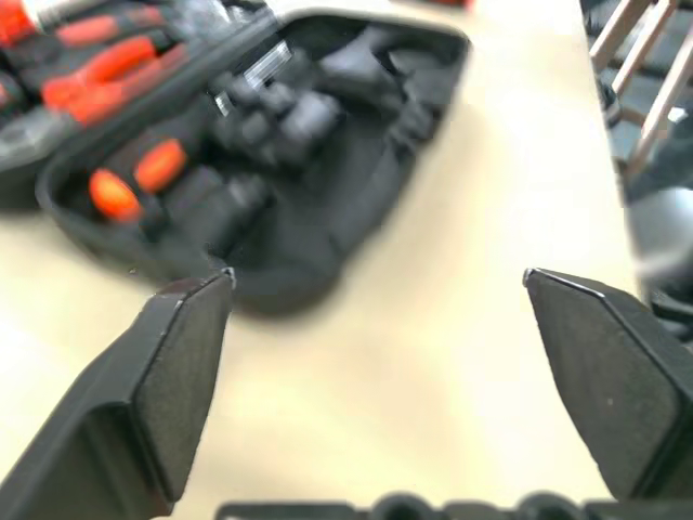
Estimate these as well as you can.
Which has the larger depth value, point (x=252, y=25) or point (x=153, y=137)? Point (x=252, y=25) is further away.
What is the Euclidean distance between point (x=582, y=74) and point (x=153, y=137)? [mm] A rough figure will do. Somewhere around 278 millimeters.
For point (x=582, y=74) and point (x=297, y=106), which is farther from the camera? The more distant is point (x=582, y=74).
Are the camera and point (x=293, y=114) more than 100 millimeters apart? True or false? true
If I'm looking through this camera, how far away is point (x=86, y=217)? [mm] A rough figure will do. Somewhere near 185 millimeters.
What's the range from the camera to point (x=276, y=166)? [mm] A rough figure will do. Depth: 222 millimeters.
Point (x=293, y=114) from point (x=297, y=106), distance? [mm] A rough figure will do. Best guess: 7 millimeters.
